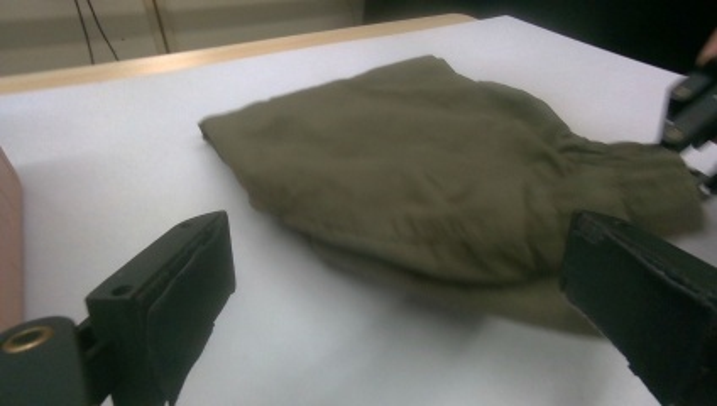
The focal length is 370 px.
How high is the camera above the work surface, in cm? The camera is at 16.3 cm.
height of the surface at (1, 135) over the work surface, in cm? It's 0.0 cm up.
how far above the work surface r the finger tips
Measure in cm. The drop is 8.1 cm.
